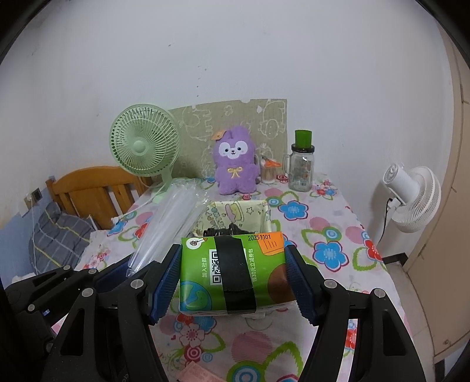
the purple plush toy real width	124 mm
the wooden headboard camera range	764 mm
depth reading for the purple plush toy	544 mm
